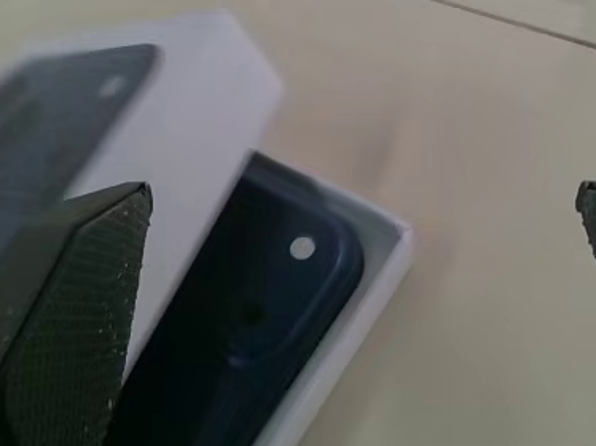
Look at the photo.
Input: Locate a phone with one point. Write not visible for anything that's not in the picture.
Output: column 227, row 373
Input: Guess how far the box near column 282, row 429 is from the lens. I need it in cm. Write not visible for anything that's not in the picture.
Output: 15.3 centimeters
Input: What is the direct line distance between the surface at column 83, row 148 and the surface at column 349, row 284? I need it in cm.
Output: 7.5 centimeters
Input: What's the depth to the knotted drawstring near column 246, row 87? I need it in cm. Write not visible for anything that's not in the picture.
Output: not visible
Input: Work out how far the surface at column 301, row 384 is from the surface at column 426, row 306. I need it in cm.
Output: 3.7 centimeters
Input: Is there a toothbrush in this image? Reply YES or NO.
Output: NO
